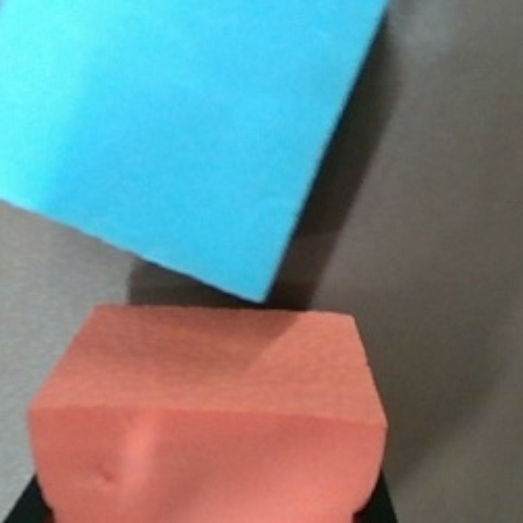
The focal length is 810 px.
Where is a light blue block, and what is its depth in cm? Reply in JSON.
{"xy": [183, 28], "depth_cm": 12.9}
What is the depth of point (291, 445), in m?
0.129
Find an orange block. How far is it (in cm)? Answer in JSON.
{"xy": [210, 438], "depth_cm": 12.9}
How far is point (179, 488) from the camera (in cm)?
13.0
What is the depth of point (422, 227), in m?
0.194
